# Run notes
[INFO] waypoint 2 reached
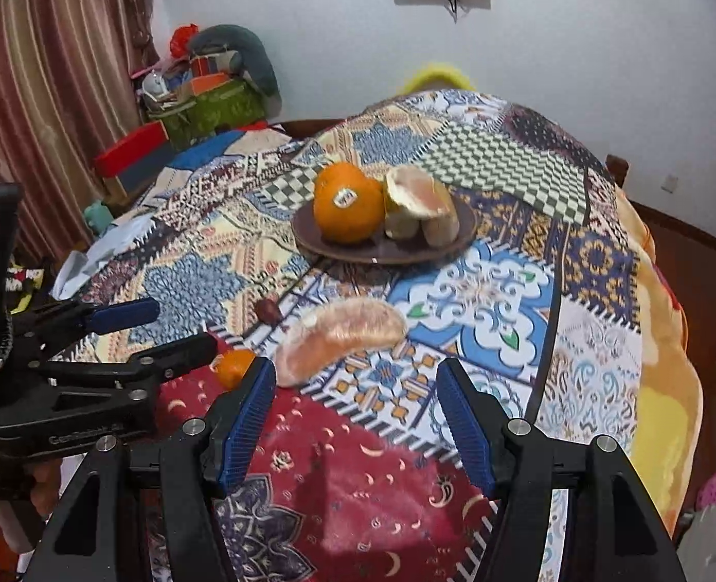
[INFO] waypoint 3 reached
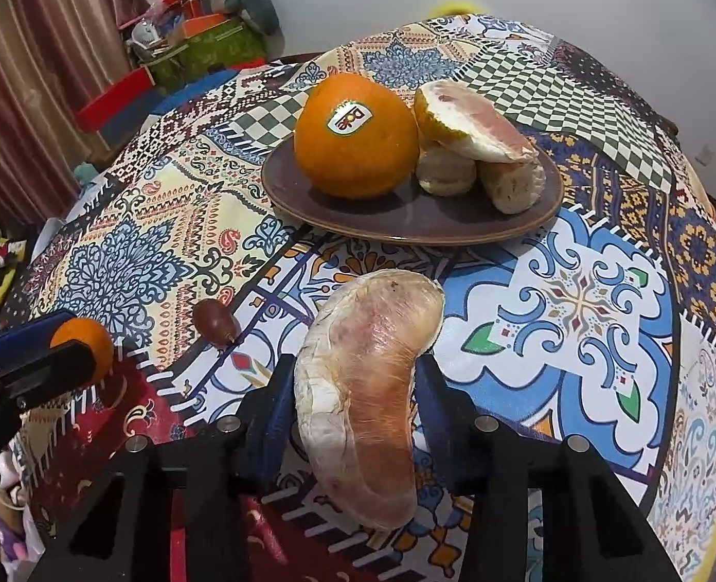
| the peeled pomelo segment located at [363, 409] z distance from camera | 10 centimeters |
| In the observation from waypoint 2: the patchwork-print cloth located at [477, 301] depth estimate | 24 centimeters |
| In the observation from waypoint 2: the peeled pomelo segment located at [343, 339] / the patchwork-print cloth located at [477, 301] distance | 11 centimeters |
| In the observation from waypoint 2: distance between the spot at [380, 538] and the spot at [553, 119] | 157 centimeters |
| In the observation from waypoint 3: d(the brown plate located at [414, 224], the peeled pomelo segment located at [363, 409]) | 9 centimeters |
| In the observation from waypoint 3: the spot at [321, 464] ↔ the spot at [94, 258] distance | 22 centimeters |
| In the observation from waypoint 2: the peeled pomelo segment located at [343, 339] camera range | 22 centimeters |
